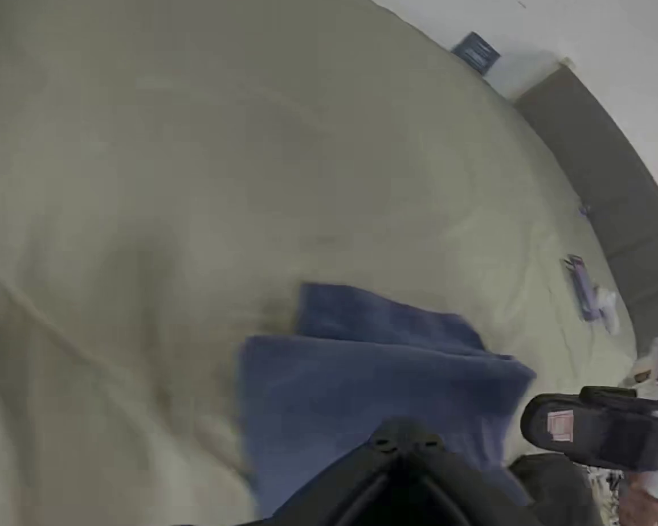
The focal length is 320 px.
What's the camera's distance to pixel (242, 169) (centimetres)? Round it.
24 cm
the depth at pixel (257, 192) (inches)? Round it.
9 in
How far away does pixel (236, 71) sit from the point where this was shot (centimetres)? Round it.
28 cm
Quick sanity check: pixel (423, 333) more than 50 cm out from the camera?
no
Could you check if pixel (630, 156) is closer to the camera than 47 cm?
no
